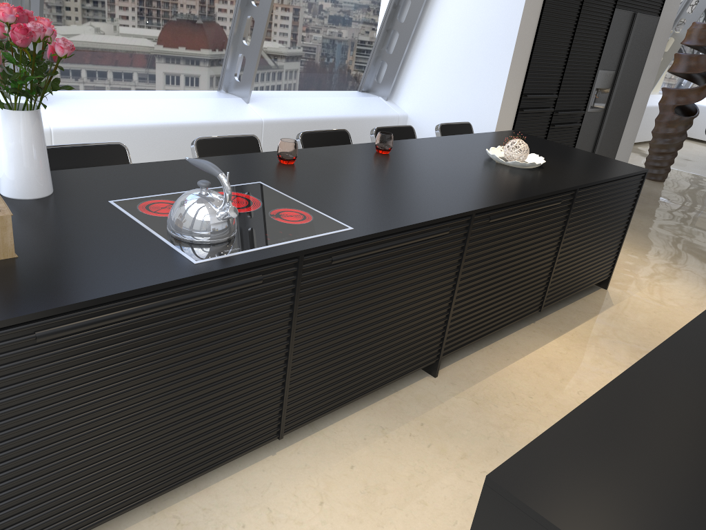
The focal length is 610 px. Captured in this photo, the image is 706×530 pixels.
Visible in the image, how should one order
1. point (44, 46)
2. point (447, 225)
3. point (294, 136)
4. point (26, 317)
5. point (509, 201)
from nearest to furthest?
point (26, 317) < point (44, 46) < point (447, 225) < point (509, 201) < point (294, 136)

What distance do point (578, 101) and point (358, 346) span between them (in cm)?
451

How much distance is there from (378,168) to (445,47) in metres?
2.83

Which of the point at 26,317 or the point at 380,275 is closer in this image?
the point at 26,317

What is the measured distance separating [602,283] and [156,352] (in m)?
3.38

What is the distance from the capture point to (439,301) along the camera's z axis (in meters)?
2.70

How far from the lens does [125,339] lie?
1.62m

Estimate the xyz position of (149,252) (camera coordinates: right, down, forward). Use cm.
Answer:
(-59, -4, 178)

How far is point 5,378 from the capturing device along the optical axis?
1.42 meters

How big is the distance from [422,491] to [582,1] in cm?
462

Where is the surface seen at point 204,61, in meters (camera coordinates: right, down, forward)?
(-1.14, -1.55, 4.67)

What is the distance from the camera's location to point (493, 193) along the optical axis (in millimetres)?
2854

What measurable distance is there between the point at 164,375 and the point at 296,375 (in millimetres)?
543

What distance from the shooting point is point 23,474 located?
156cm

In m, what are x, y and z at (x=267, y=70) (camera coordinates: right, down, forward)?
(-0.72, -1.62, 5.10)

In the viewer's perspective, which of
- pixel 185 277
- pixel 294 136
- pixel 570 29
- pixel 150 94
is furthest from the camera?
pixel 570 29

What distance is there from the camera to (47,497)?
1632mm

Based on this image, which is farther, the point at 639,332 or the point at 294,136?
the point at 294,136

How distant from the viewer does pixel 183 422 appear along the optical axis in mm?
1878

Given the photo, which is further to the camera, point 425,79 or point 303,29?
point 425,79

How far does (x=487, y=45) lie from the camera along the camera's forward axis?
198 inches

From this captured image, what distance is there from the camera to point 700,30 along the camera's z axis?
6.82m

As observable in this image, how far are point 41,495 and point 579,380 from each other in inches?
96.7
